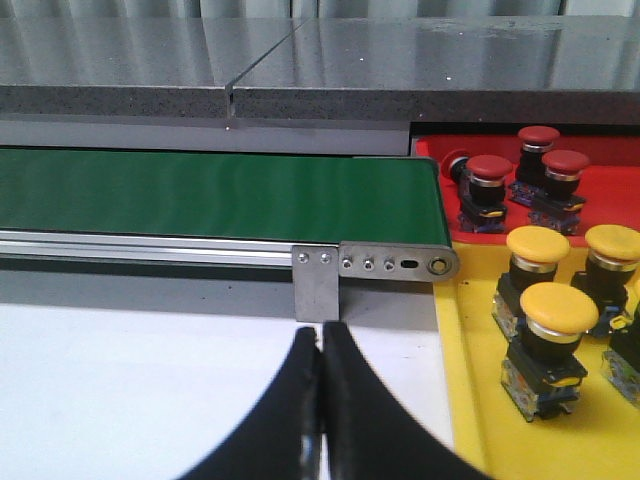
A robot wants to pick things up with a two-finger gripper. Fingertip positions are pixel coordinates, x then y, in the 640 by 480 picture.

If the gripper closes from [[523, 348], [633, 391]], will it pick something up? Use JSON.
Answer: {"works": false, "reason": "finger_hits_object"}

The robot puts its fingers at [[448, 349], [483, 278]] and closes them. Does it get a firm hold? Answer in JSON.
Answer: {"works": false, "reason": "misses"}

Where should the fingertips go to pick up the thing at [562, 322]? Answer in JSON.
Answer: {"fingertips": [[493, 327], [607, 365]]}

